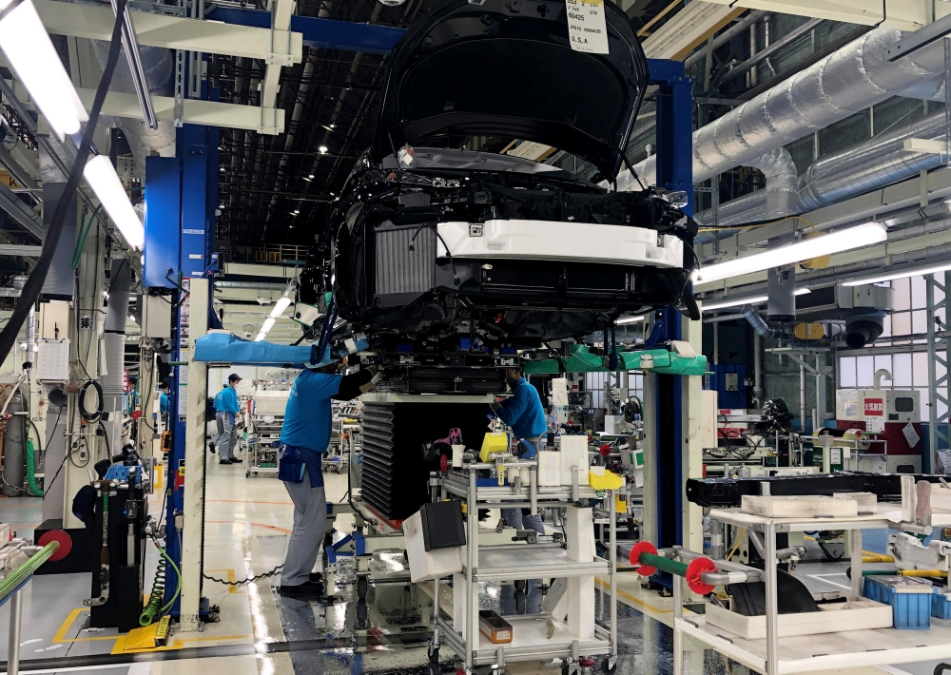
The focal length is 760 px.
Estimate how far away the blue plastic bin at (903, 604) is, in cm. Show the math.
Edge pixels: (862, 594), (932, 594)
Real size ≈ 27.9 cm
Apparent size = 932 − 862 = 70 px
Depth = focal length × real size / apparent size = 760 × 27.9 / 70 = 302.9 cm
